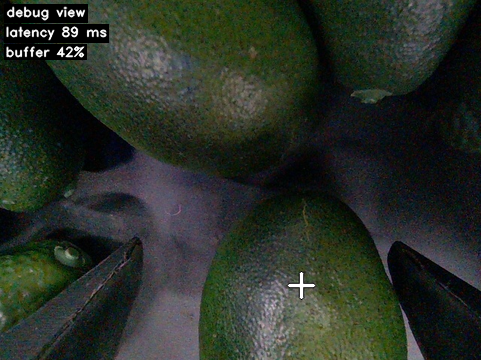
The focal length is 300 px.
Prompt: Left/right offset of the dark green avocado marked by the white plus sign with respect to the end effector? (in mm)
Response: Estimate: 6 millimetres right.

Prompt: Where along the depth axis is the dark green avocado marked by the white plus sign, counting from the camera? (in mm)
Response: Its depth is about 67 millimetres.

